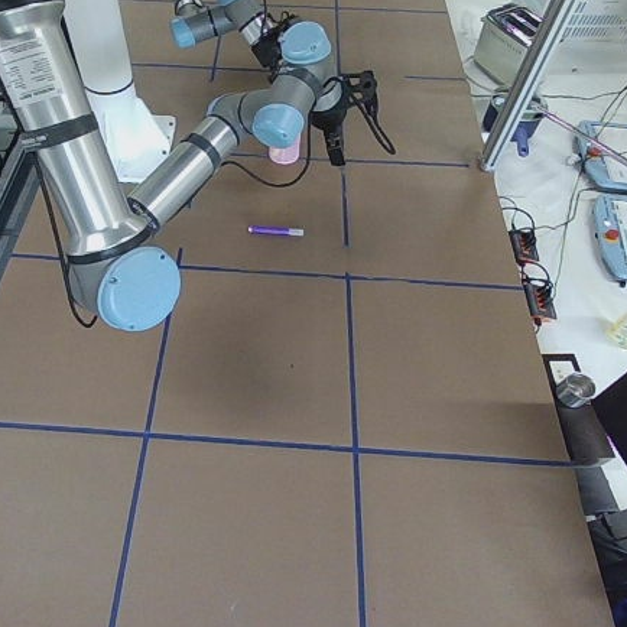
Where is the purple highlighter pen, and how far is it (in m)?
(263, 230), 1.312 m
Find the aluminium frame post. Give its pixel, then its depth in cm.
(542, 64), 117.0 cm
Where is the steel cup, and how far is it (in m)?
(575, 390), 1.084 m
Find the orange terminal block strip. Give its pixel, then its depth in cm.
(538, 293), 129.4 cm
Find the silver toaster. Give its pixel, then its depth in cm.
(506, 33), 174.1 cm
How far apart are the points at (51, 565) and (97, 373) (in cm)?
35.3
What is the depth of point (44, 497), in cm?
95.9
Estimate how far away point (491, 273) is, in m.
1.243
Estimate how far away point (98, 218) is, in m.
0.674
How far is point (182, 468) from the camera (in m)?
0.987
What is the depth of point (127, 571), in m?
0.892
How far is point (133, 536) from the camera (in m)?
0.922
